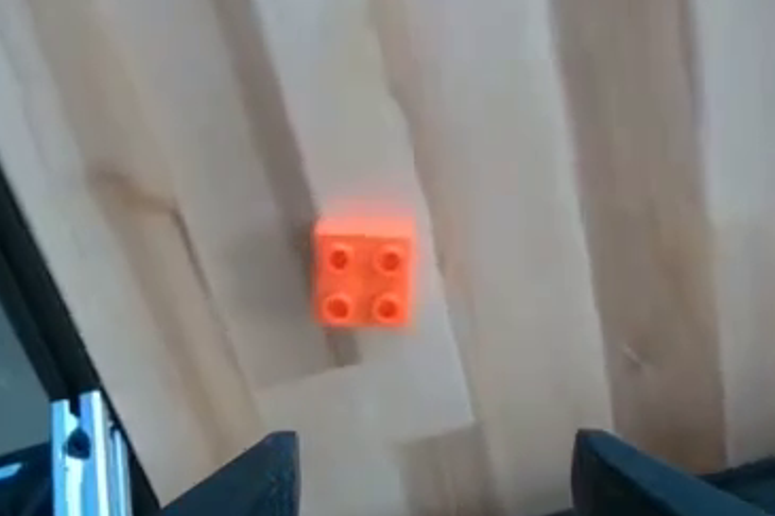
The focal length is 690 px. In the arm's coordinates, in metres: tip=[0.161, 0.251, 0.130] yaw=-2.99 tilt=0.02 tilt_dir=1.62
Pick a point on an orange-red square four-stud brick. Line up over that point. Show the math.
Orange-red square four-stud brick: pixel (366, 277)
Spot straight below the gripper: (415, 258)
Offset right in the image ≈ -0.015 m
Offset up in the image ≈ -0.007 m
Image right, in the arm's axes = (cos(yaw), sin(yaw)) = (cos(-2.99), sin(-2.99)) = (-0.989, -0.151)
Image up, in the arm's axes = (-sin(yaw), cos(yaw)) = (0.151, -0.989)
Move = offset right × image right + offset up × image up = -0.015 × (-0.989, -0.151) + (-0.007) × (0.151, -0.989) = (0.014, 0.009) m
New position = tip + move = (0.161, 0.251) + (0.014, 0.009) = (0.175, 0.260) m
Length of the move = √(0.014² + 0.009²) = 0.017 m
Already lined up (within 0.02 m)? 0.017 < 0.02, so yes
